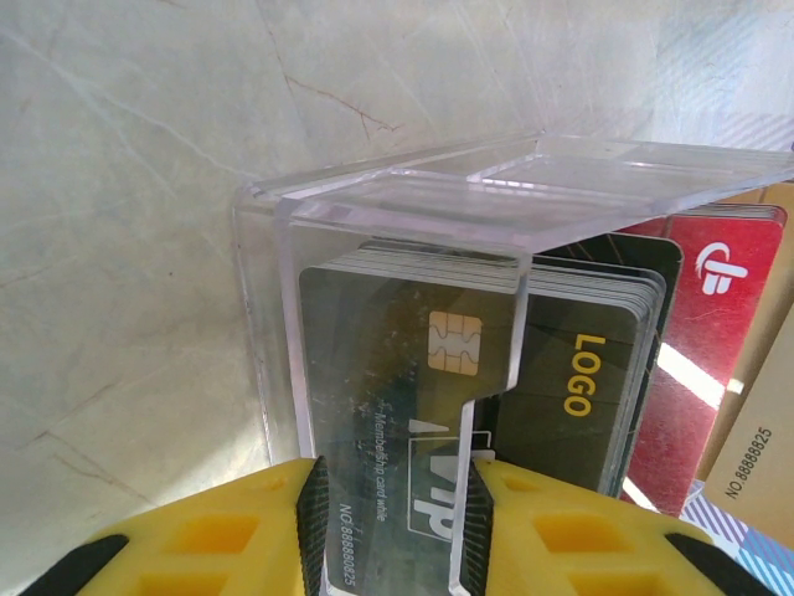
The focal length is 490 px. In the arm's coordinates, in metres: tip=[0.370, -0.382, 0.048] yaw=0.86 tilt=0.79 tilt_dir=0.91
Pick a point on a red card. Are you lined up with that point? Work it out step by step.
Red card: at (707, 323)
Going straight down, the gripper lands at: (394, 484)
Gap right in the picture ≈ 0.052 m
Gap up in the picture ≈ 0.027 m
Picture right, in the arm's axes = (cos(yaw), sin(yaw)) = (cos(0.86), sin(0.86)) = (0.652, 0.758)
Picture up, in the arm's axes = (-sin(yaw), cos(yaw)) = (-0.758, 0.652)
Move = gap right × picture right + gap up × picture up = 0.052 × (0.652, 0.758) + 0.027 × (-0.758, 0.652) = (0.013, 0.057) m
Goal = tip + move = (0.370, -0.382) + (0.013, 0.057) = (0.383, -0.325) m
Length of the move = √(0.013² + 0.057²) = 0.058 m
Lined up (within 0.02 m)? 0.058 ≥ 0.02, so no
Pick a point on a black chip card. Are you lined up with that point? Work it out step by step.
Black chip card: at (372, 360)
Going straight down, the gripper lands at: (394, 484)
Gap right in the picture ≈ -0.002 m
Gap up in the picture ≈ 0.026 m
Picture right, in the arm's axes = (cos(yaw), sin(yaw)) = (cos(0.86), sin(0.86)) = (0.652, 0.758)
Picture up, in the arm's axes = (-sin(yaw), cos(yaw)) = (-0.758, 0.652)
Move = gap right × picture right + gap up × picture up = -0.002 × (0.652, 0.758) + 0.026 × (-0.758, 0.652) = (-0.021, 0.015) m
Goal = tip + move = (0.370, -0.382) + (-0.021, 0.015) = (0.349, -0.367) m
Length of the move = √((-0.021)² + 0.015²) = 0.026 m
Lined up (within 0.02 m)? 0.026 ≥ 0.02, so no
